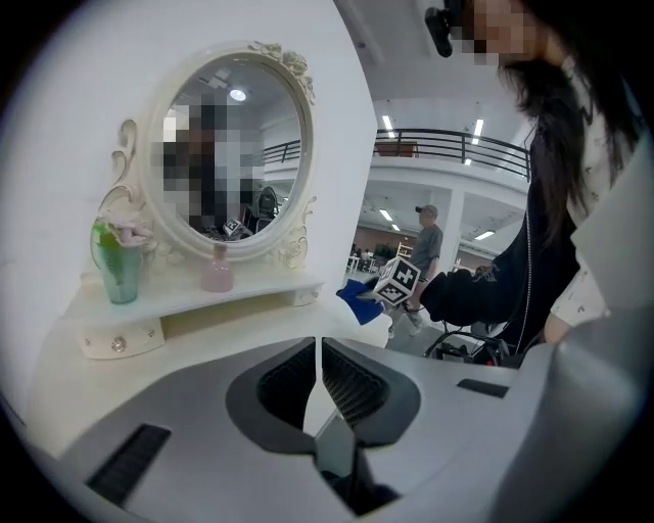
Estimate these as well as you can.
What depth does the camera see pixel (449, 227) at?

roughly 209.4 cm

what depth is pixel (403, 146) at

roughly 260.9 cm

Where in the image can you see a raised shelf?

(186, 296)

